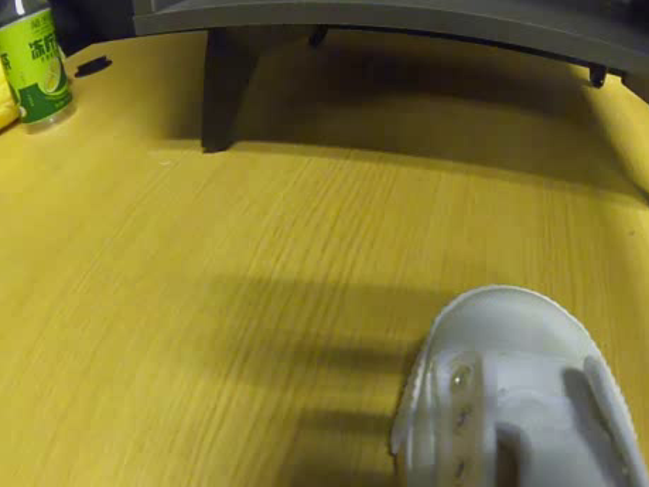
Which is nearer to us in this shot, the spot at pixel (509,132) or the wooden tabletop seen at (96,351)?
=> the wooden tabletop seen at (96,351)
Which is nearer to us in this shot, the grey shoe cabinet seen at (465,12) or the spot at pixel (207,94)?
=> the grey shoe cabinet seen at (465,12)
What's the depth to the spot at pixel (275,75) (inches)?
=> 16.2 inches
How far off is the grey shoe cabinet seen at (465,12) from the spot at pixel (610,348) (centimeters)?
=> 20.6 centimeters
